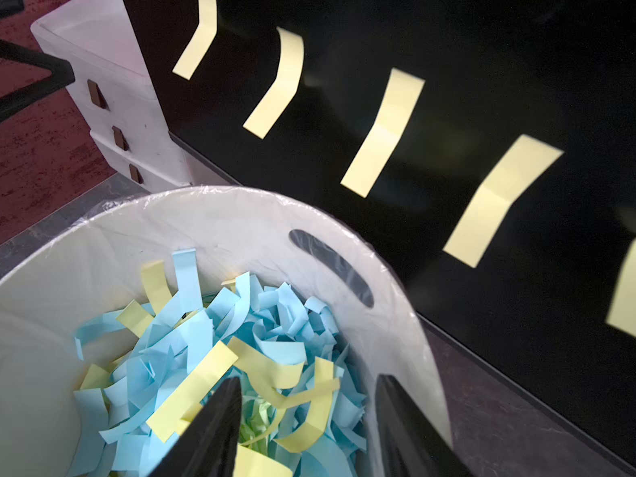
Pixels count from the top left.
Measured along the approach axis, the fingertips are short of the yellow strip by 6.9 centimeters.
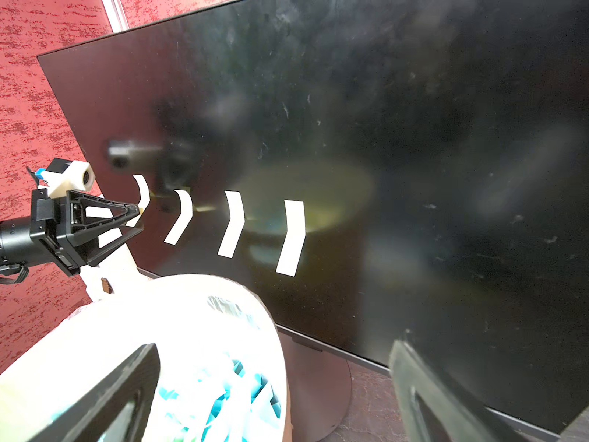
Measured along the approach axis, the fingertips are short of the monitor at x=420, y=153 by 11.1 centimeters.
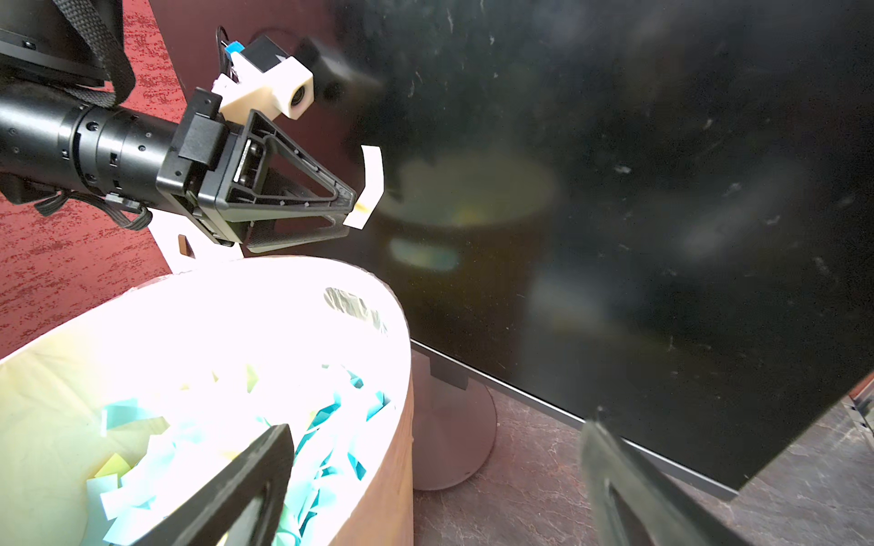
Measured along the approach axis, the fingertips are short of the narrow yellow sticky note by 21.4 centimeters.
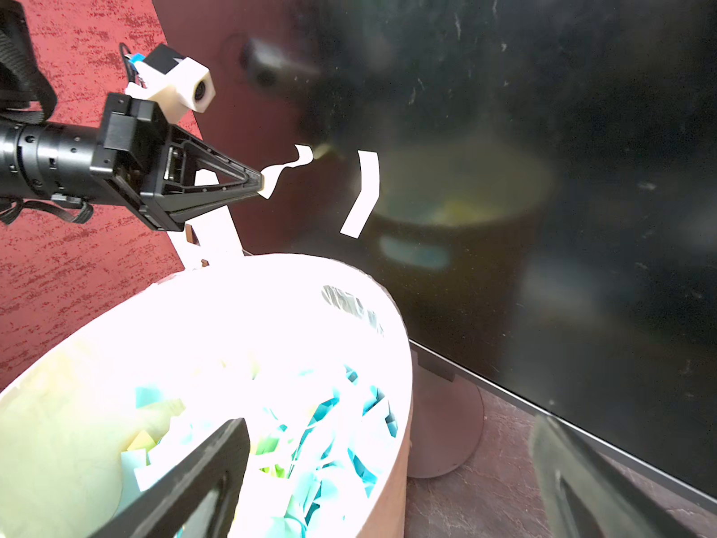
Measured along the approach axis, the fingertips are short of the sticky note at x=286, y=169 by 28.0 centimeters.
